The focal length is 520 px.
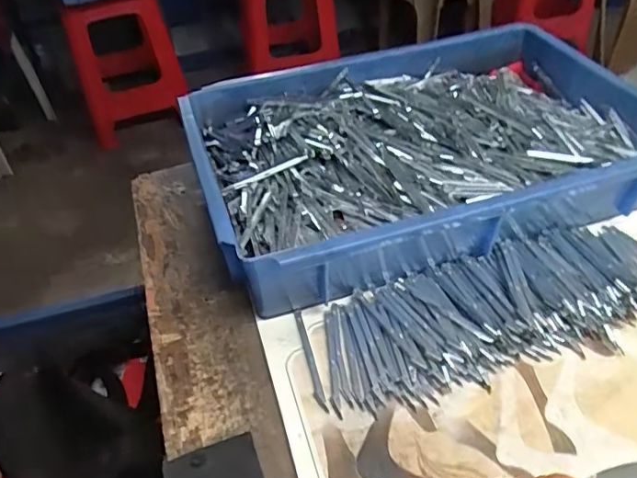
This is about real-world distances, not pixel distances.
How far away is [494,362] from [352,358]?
10.4 centimetres

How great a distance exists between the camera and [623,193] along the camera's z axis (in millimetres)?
468

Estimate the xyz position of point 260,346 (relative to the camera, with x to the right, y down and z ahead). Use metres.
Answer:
(-0.046, 0.084, 0.408)

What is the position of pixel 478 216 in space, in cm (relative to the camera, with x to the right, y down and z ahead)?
(12.5, -1.7, 40.6)

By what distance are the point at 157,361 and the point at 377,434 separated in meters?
0.179

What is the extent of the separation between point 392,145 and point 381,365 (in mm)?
238

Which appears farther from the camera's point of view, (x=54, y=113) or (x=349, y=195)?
(x=54, y=113)

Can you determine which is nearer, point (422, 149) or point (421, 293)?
point (421, 293)

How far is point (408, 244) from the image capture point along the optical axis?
1.444 feet

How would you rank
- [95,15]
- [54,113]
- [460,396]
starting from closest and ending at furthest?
[460,396]
[95,15]
[54,113]

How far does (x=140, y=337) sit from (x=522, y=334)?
1.447 ft

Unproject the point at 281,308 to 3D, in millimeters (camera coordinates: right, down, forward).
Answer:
(-30, 57, 426)

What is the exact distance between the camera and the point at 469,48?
64.9 centimetres

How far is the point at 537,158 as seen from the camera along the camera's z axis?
0.495 m

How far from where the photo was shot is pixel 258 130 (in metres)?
0.536

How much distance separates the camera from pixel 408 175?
1.649 feet

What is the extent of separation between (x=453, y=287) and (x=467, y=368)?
75mm

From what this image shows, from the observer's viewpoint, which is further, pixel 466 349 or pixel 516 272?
pixel 516 272

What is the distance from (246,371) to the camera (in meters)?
0.392

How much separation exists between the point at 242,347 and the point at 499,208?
22.9cm

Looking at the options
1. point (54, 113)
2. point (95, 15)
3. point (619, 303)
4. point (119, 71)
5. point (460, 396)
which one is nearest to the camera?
point (460, 396)

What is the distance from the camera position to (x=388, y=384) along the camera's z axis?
370 millimetres

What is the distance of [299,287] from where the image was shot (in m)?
0.413
